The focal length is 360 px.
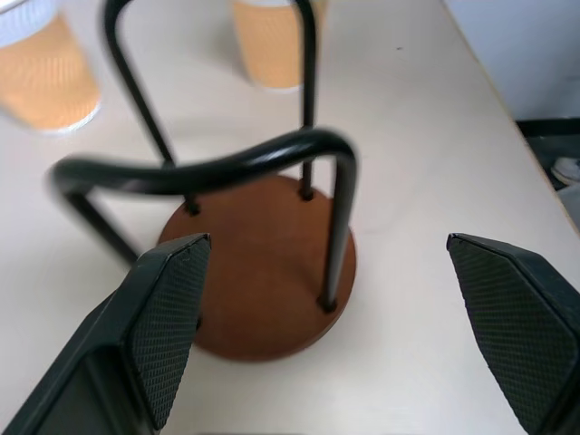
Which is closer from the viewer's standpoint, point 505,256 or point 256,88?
point 505,256

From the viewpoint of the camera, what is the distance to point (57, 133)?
0.841 ft

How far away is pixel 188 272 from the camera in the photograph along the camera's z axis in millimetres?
86

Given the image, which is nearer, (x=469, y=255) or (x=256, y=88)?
(x=469, y=255)

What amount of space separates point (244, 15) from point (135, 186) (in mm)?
189

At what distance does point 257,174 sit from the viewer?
7.3 centimetres

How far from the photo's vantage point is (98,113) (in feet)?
0.865

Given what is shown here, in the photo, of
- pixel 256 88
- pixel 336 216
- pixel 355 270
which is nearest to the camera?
pixel 336 216

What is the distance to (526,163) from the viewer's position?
0.231 m

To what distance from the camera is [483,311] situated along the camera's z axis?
85 mm

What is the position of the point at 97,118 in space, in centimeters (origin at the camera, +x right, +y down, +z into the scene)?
(-14.3, -7.5, 26.2)

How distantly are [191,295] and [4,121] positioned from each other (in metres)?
0.276

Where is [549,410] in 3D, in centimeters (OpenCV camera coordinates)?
(4.6, 3.4, 6.3)

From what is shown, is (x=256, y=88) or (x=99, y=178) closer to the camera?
(x=99, y=178)

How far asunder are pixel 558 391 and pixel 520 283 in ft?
0.064

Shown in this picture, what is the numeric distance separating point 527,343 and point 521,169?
7.84 inches

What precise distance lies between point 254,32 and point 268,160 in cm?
18.4

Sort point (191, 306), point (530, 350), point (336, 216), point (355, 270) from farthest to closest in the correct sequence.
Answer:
point (355, 270) → point (336, 216) → point (191, 306) → point (530, 350)

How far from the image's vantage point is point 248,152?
0.073m

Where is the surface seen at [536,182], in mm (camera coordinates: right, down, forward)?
(156, -23, 224)

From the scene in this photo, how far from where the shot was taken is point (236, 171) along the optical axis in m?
0.071

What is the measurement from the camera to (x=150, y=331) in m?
0.065

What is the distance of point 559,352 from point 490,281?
0.074 feet
